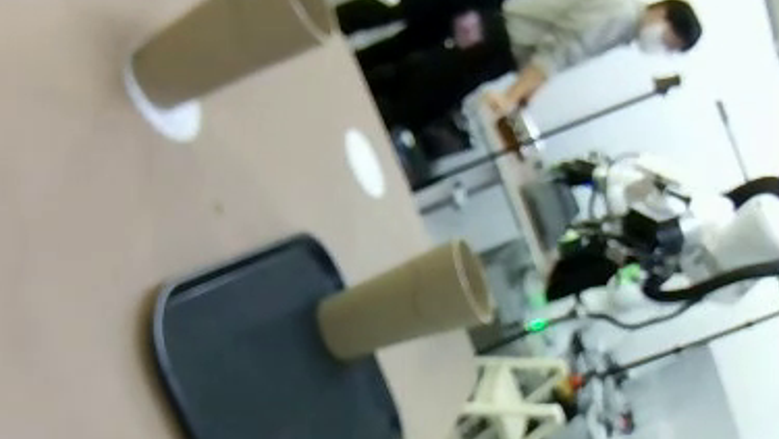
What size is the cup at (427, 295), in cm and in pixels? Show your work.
True size ~ 17.1 cm
Endpoints: (321, 328), (486, 277)
Apparent size = sqrt((486 - 321)**2 + (328 - 277)**2) = 173 px
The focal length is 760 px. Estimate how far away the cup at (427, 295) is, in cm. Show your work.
Distance from the camera = focal length * true size / apparent size = 760 * 17.1 / 173 = 75.1 cm
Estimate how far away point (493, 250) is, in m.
2.835
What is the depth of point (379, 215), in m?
1.023
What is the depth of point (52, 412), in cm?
41.2
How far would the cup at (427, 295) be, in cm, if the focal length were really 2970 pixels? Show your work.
Distance from the camera = focal length * true size / apparent size = 2970 * 17.1 / 173 = 293.6 cm
